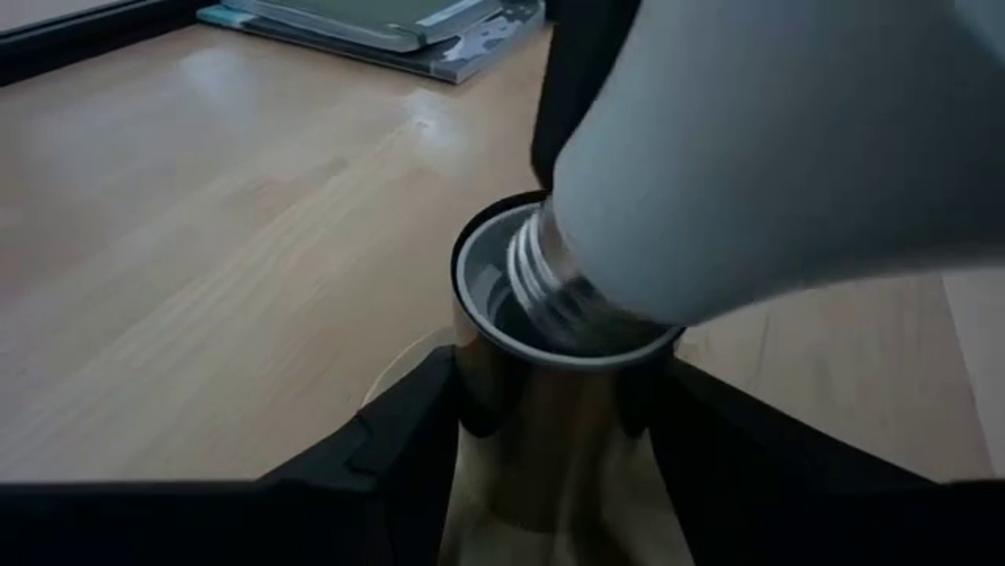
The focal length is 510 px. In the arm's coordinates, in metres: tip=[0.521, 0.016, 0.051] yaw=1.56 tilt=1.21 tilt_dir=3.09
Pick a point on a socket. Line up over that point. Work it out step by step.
Socket: pixel (534, 354)
Where the gripper would land: (528, 475)
Offset right in the image ≈ -0.009 m
Offset up in the image ≈ -0.021 m, ignoring height (the point only appears above the landing spot because of the viewpoint)
Image right, in the arm's axes = (cos(yaw), sin(yaw)) = (cos(1.56), sin(1.56)) = (0.011, 1.000)
Image up, in the arm's axes = (-sin(yaw), cos(yaw)) = (-1.000, 0.011)
Move = offset right × image right + offset up × image up = -0.009 × (0.011, 1.000) + (-0.021) × (-1.000, 0.011) = (0.021, -0.009) m
New position = tip + move = (0.521, 0.016) + (0.021, -0.009) = (0.542, 0.007) m
Distance to move = √(0.021² + (-0.009)²) = 0.023 m
Lined up before the move (within 0.02 m)? 0.023 ≥ 0.02, so no
